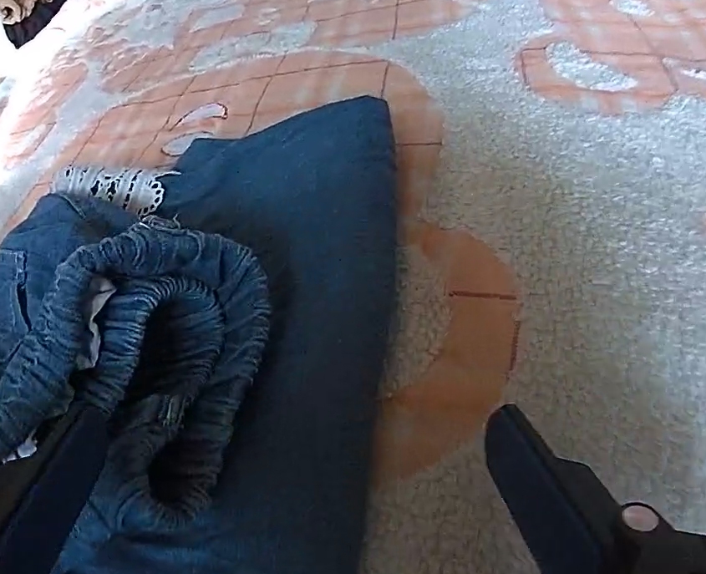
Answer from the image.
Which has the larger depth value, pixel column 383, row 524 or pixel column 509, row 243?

Pixel column 509, row 243 lies farther out.

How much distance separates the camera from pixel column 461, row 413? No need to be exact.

I'd say 14 centimetres.

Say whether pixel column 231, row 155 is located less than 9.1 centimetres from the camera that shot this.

no

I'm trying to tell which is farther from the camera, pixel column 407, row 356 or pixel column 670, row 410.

Pixel column 407, row 356, by depth.

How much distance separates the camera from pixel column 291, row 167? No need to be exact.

That's 19 centimetres.

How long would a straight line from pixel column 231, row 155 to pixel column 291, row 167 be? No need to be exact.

Estimated: 3 centimetres.

